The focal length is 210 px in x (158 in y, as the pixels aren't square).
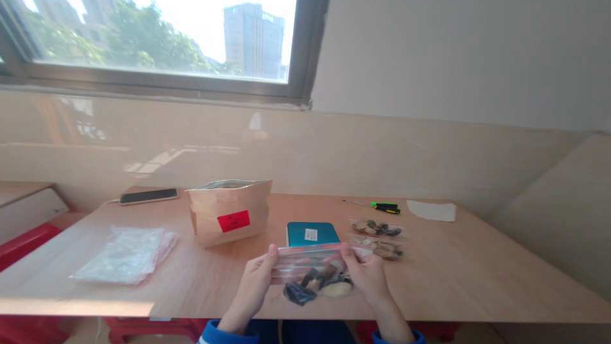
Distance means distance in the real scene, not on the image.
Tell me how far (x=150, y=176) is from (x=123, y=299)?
659 millimetres

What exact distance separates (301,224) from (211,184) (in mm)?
286

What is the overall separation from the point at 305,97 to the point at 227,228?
507 millimetres

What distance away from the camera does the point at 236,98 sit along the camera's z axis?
0.61m

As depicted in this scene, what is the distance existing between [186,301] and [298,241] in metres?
0.27

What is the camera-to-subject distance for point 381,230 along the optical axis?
0.57 m

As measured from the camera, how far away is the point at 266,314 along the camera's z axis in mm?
307

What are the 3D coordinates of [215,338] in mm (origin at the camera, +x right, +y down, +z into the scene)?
(-105, 262, 197)

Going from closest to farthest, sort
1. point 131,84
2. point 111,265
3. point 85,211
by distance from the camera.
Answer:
point 111,265 < point 131,84 < point 85,211

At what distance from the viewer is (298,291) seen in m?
0.26

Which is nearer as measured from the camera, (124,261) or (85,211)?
(124,261)

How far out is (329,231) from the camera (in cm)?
52.9

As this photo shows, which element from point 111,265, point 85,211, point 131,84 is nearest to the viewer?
point 111,265

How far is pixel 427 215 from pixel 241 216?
2.015 feet

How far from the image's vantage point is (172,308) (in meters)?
0.29

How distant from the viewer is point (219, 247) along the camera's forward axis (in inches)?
17.92

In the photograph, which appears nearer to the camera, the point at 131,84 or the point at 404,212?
the point at 131,84

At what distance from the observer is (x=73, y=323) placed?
0.53m

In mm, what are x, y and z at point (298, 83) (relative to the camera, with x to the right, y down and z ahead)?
(-24, -306, 610)

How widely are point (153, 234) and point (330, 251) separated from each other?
43.1cm

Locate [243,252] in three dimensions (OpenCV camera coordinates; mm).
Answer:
(-150, 261, 455)

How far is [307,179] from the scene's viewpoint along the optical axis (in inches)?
31.85
